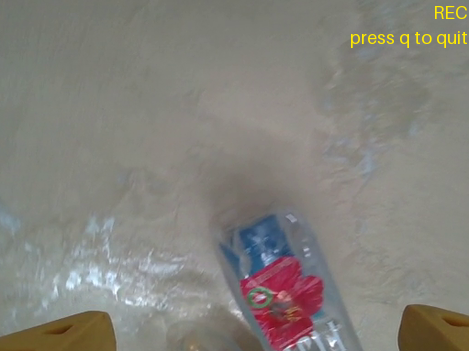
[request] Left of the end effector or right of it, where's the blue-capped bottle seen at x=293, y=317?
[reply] right
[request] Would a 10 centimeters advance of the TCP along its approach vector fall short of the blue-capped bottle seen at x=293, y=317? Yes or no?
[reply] No.
